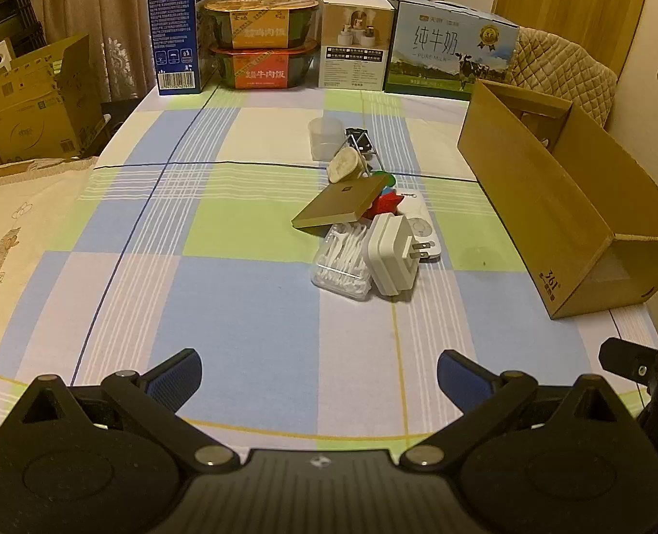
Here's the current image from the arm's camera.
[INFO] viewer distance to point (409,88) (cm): 66.0
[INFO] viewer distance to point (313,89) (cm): 64.2
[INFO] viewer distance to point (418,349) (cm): 31.4
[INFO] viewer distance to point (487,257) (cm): 40.0
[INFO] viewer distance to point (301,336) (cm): 31.5
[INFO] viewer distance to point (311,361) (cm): 30.0
